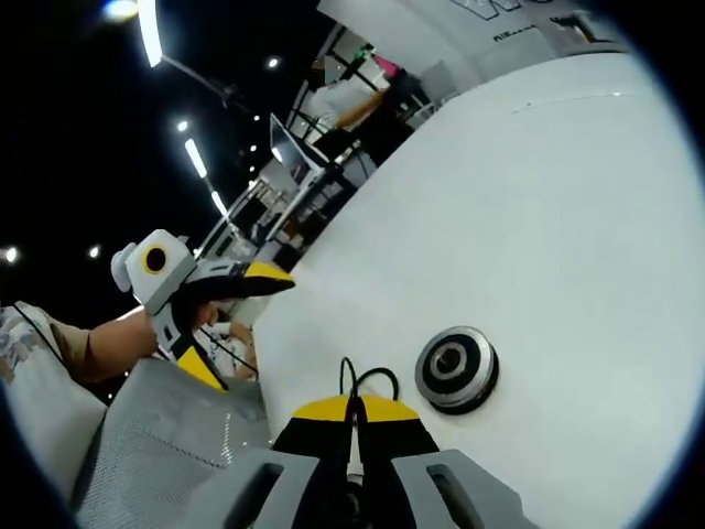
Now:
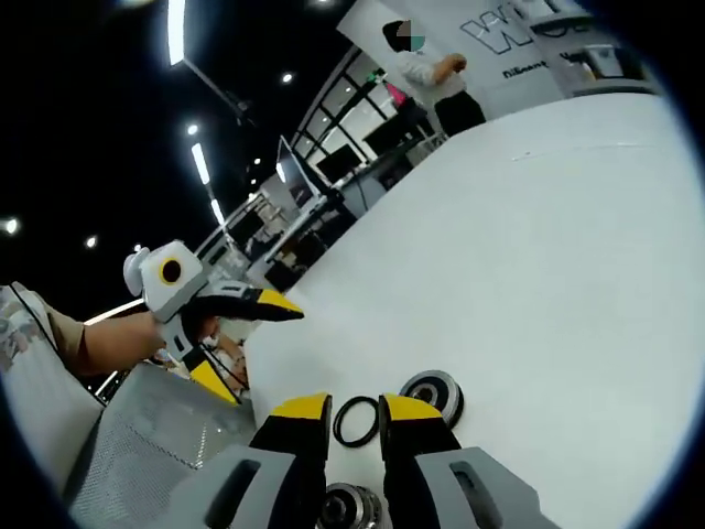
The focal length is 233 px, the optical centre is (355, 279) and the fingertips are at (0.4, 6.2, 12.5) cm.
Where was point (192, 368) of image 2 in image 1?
[179, 357]
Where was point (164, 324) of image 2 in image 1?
[154, 316]
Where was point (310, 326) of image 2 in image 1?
[314, 301]
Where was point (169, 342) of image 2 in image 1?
[159, 333]
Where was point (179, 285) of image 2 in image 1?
[165, 274]
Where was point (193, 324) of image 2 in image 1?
[185, 312]
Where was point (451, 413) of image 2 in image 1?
[485, 380]
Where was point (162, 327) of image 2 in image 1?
[153, 320]
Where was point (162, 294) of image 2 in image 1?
[149, 285]
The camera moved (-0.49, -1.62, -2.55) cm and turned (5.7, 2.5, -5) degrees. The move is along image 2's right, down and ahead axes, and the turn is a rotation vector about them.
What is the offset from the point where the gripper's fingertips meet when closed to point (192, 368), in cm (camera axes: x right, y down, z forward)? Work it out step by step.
Same point in image 1: (179, 357)
Lens distortion: too large to triangulate
Estimated depth ≈ 14.9 cm
Right of the camera ≈ -13.6 cm
Down from the camera ≈ 7.5 cm
Offset = (right, down, depth) - fingertips = (-13.6, 7.5, 14.9) - (0.4, 6.2, 12.5) = (-14.0, 1.3, 2.4) cm
Would closing now pinch that exact spot? no
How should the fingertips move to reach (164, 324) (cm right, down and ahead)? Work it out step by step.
Same point in image 1: (154, 316)
Lens distortion: too large to triangulate
Estimated depth ≈ 17.6 cm
Right of the camera ≈ -19.5 cm
Down from the camera ≈ 4.7 cm
Offset = (right, down, depth) - fingertips = (-19.5, 4.7, 17.6) - (0.4, 6.2, 12.5) = (-19.9, -1.5, 5.1) cm
Would closing now pinch that exact spot? no
